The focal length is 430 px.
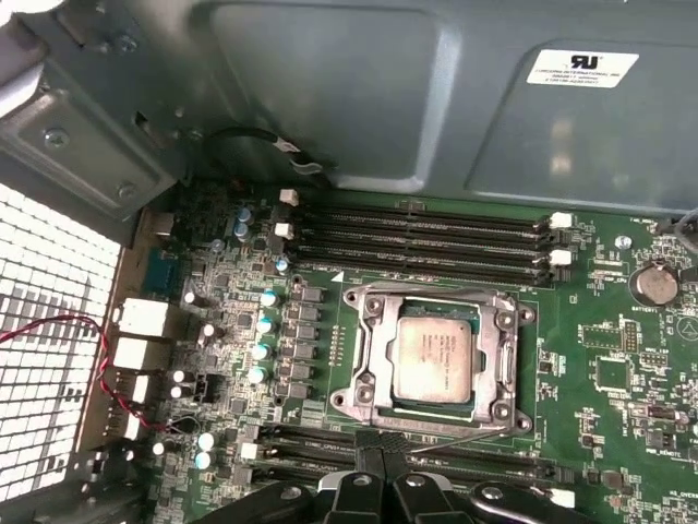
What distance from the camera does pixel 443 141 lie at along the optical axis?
19.6cm

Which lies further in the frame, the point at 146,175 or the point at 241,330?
the point at 241,330

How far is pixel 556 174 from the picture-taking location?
21.2 centimetres

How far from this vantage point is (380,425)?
222 millimetres

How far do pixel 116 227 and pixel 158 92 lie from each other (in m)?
0.072

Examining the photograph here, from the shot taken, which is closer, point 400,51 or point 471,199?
point 400,51

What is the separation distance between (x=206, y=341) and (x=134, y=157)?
0.344 feet

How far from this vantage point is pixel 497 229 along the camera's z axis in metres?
0.242

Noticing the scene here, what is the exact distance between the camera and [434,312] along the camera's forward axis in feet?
0.763

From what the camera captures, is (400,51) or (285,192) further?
(285,192)

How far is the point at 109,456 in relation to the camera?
0.704 ft

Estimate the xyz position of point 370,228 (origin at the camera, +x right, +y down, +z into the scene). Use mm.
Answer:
(12, -22, 247)

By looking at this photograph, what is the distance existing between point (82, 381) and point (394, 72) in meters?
0.193

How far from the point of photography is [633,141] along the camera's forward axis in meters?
0.178

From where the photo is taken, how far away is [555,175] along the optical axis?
0.214m

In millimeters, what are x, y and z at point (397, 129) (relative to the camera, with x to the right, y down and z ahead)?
(22, -64, 199)

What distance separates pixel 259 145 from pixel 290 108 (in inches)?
1.43

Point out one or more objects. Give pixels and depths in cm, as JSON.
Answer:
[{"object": "thin locking lever", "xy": [445, 443], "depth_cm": 21.7}, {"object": "cpu cover", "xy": [503, 326], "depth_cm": 22.5}, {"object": "green motherboard", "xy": [622, 370], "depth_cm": 22.2}]
